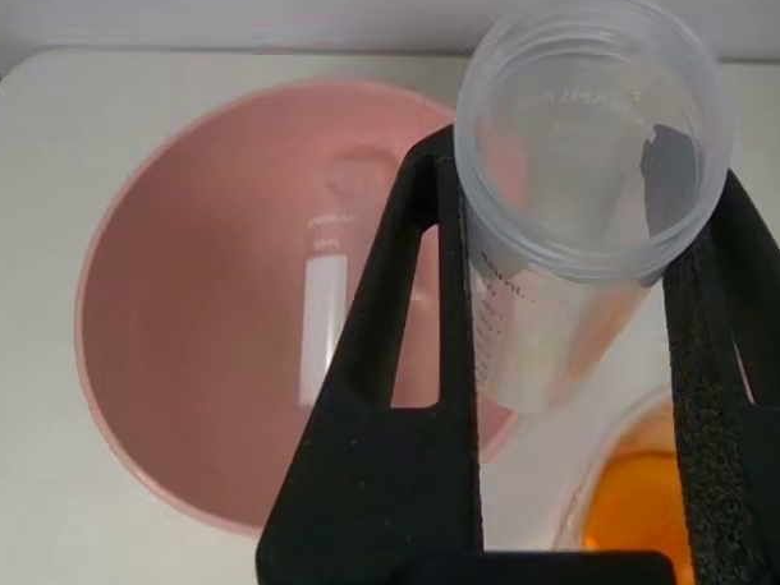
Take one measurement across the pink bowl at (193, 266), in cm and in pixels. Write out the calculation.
Real span ~ 13.9 cm
Edge pixels: (135, 474), (318, 81)
Span in pixels = sqrt((318 - 135)**2 + (474 - 81)**2) = 434 px
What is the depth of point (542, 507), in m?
0.302
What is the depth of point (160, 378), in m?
0.278
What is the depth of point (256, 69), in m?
0.383
